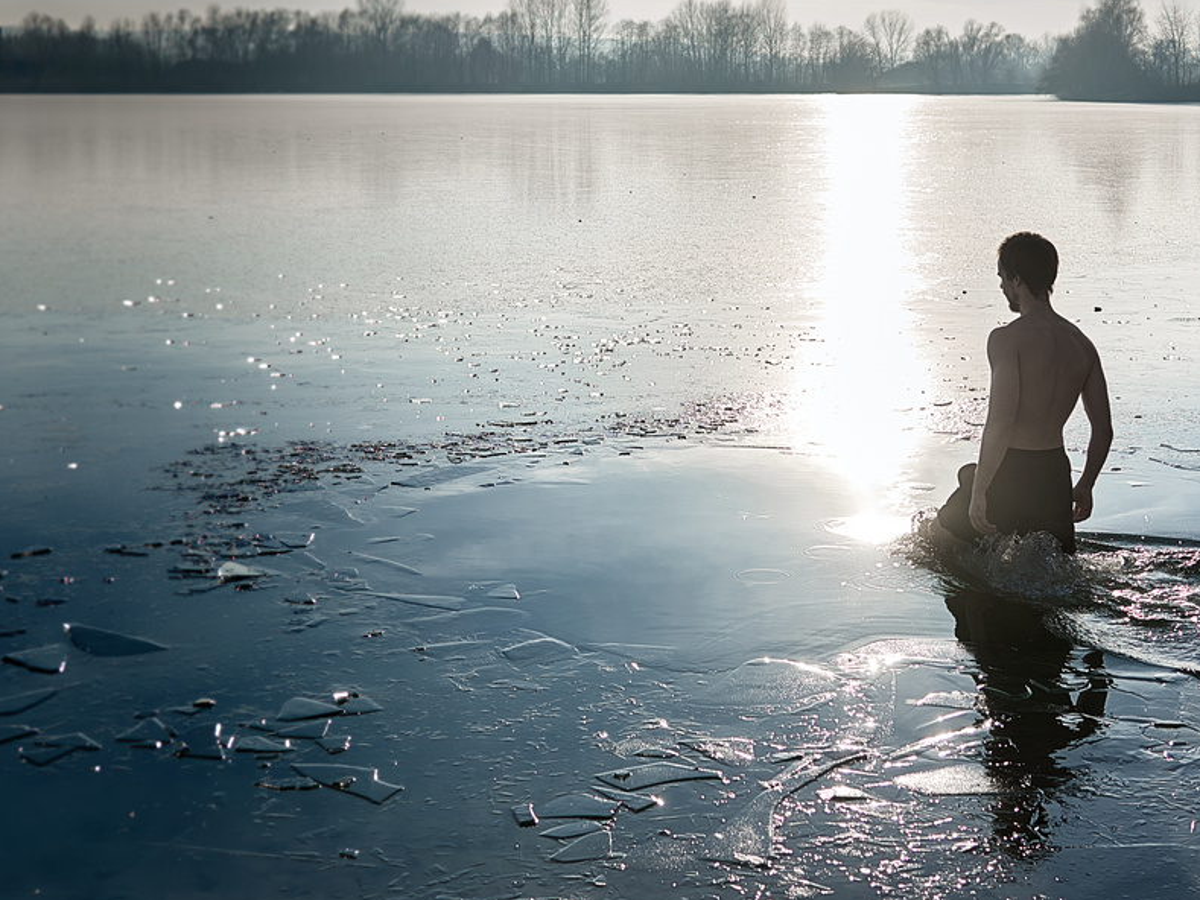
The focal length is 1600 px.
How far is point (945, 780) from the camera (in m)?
4.895
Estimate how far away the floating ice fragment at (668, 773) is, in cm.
494.1
